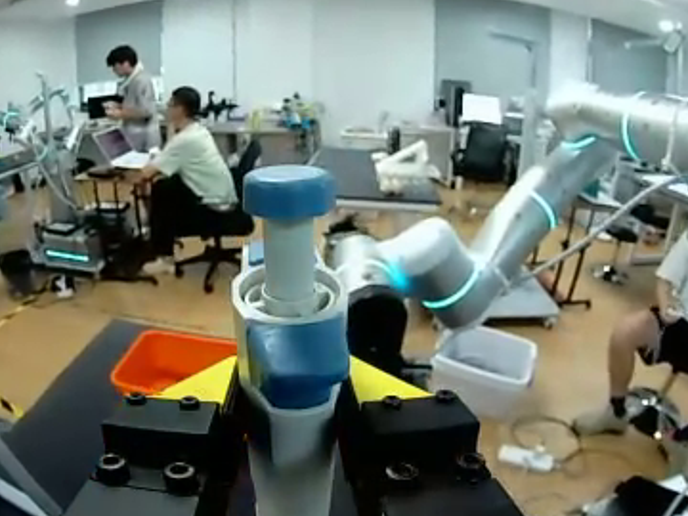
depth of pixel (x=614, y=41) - 439.4 centimetres
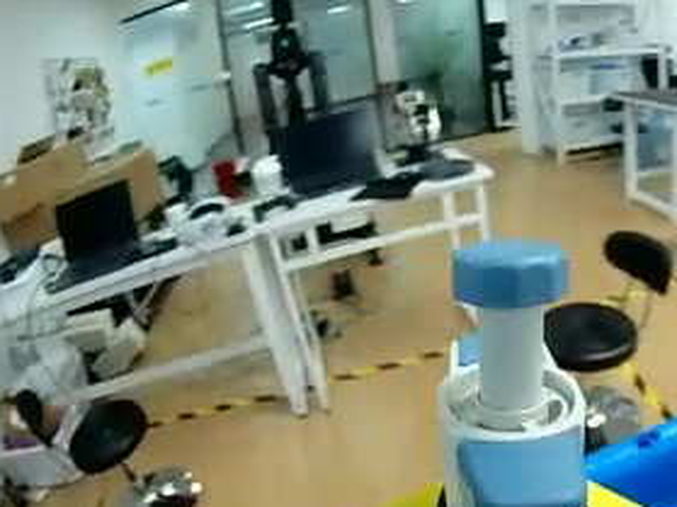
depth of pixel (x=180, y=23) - 515.3 centimetres
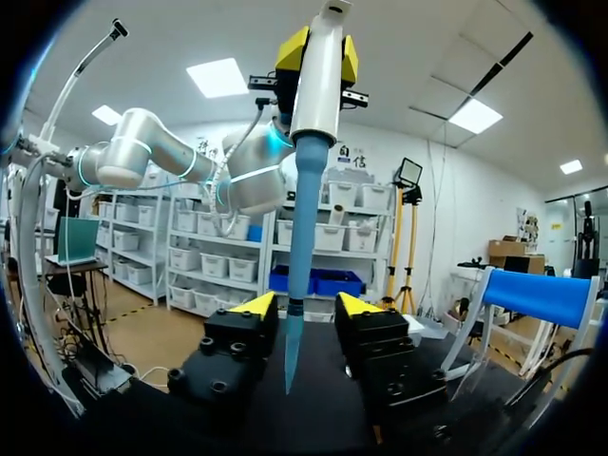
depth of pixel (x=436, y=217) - 232.1 centimetres
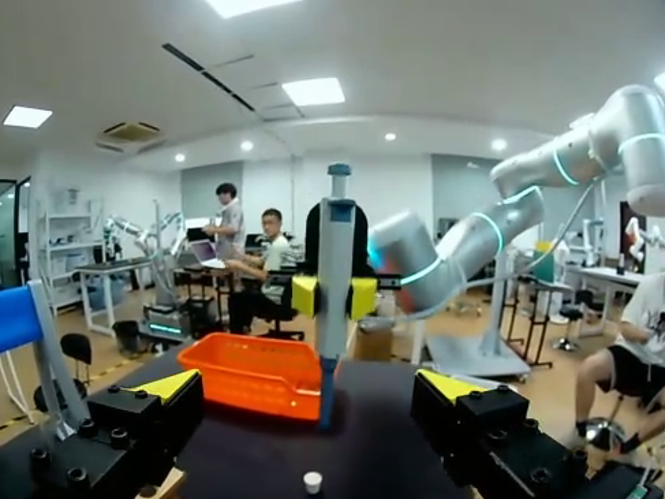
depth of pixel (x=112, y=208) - 410.9 centimetres
